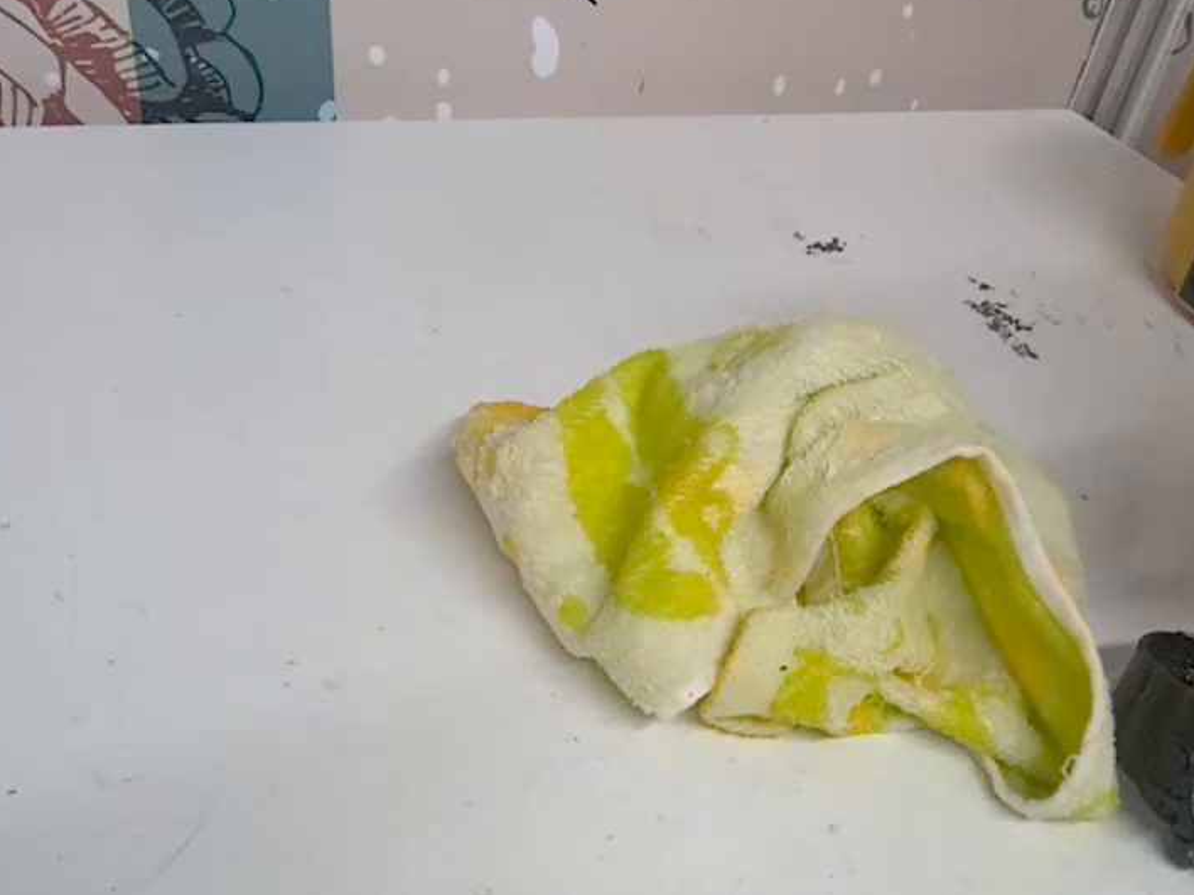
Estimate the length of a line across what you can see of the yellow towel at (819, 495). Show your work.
Real size: about 12.2 cm
Opposite edges: (755, 733), (866, 325)
Size in the image = sqrt((866 - 755)^2 + (733 - 325)^2) = 423 px
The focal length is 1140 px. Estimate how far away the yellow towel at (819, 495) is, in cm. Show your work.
Depth = focal length * real size / size in the image = 1140 * 12.2 / 423 = 32.9 cm
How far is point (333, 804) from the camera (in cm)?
27.1
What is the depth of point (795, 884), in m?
0.28
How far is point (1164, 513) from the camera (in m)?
0.45
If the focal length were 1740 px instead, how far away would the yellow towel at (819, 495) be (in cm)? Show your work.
Depth = focal length * real size / size in the image = 1740 * 12.2 / 423 = 50.2 cm
